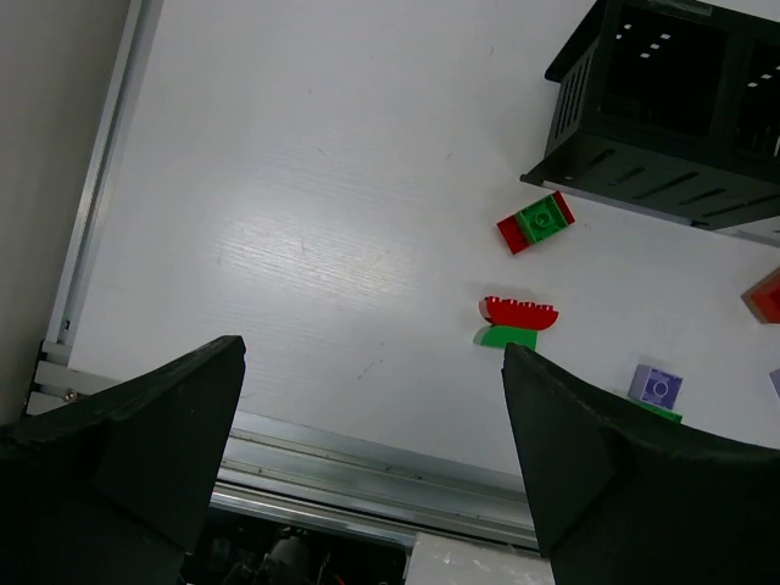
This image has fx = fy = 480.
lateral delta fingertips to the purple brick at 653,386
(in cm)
right by 23.8
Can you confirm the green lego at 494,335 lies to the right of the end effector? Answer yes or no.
Yes
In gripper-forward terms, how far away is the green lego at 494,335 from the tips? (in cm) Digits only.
15.3
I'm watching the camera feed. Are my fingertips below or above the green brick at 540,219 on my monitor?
Below
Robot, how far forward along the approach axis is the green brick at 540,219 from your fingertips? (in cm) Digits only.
23.4
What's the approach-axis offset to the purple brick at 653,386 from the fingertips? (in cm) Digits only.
12.5
